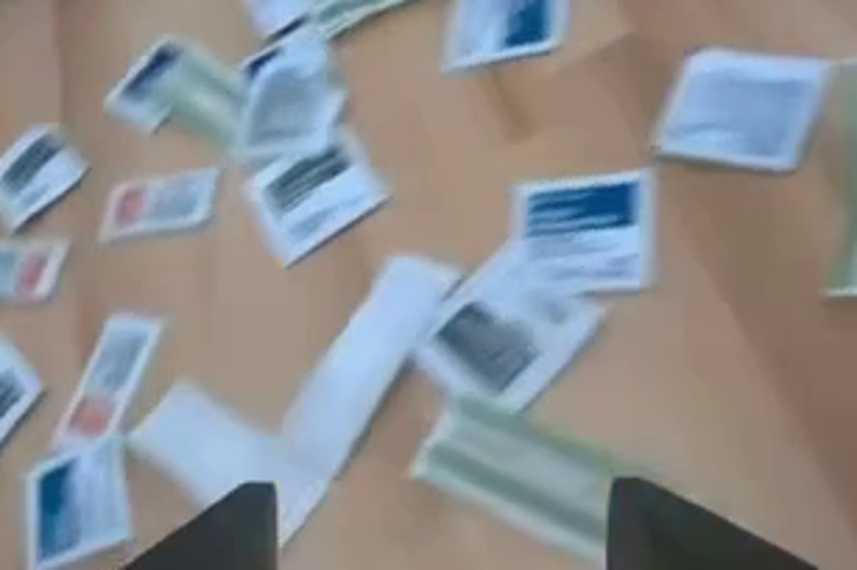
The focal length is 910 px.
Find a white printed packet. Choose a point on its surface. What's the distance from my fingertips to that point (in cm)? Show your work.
Where the fingertips would meet: at (451, 516), depth: about 10.9 cm
White printed packet: at (741, 110), depth: about 32.3 cm
Ahead = object depth - fingertip depth = 32.3 - 10.9 = 21.4 cm
Right of the fingertips: about 12.5 cm
Down from the fingertips: about -10.9 cm
Straight-line distance = sqrt(ahead^2 + right^2 + down^2) = sqrt(21.4^2 + 12.5^2 + (-10.9)^2) = 27.1 cm
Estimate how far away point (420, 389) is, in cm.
32.6
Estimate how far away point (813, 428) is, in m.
0.27
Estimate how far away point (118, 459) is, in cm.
36.8
